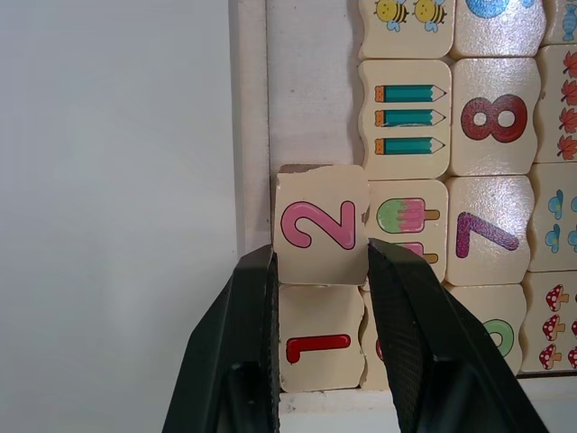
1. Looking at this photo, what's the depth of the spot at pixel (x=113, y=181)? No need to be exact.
109 millimetres from the camera.
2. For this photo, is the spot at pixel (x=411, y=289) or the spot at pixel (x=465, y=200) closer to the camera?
The spot at pixel (x=411, y=289) is the nearer one.
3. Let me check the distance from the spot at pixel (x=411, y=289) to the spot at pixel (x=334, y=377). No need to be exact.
They're about 59 millimetres apart.
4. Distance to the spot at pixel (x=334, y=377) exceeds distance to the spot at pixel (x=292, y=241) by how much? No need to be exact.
by 21 millimetres
